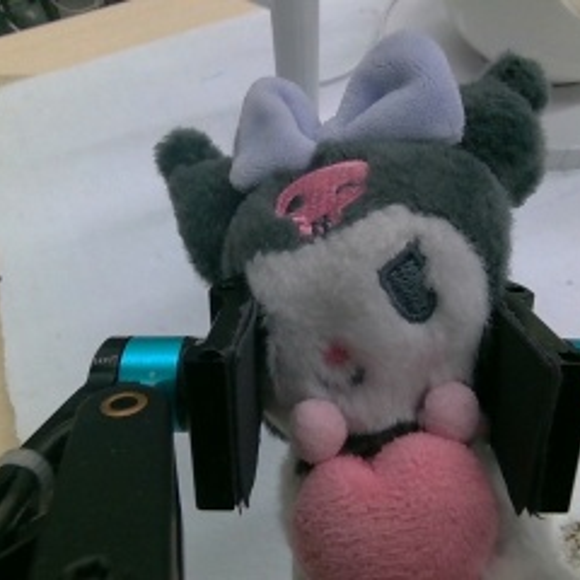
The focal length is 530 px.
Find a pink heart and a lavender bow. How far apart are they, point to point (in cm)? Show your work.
Pink heart: at (395, 515), depth ≈ 7.1 cm
Lavender bow: at (402, 102), depth ≈ 8.4 cm
Difference in the image plane ≈ 6.1 cm
Depth difference = 8.4 - 7.1 = 1.3 cm
Total distance = sqrt(difference in the image plane^2 + depth difference^2) = sqrt(6.1^2 + 1.3^2) = 6.2 cm
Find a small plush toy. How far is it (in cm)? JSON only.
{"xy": [351, 211], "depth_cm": 8.1}
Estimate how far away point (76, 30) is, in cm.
35.5
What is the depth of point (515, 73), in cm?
9.7
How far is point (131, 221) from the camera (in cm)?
25.5
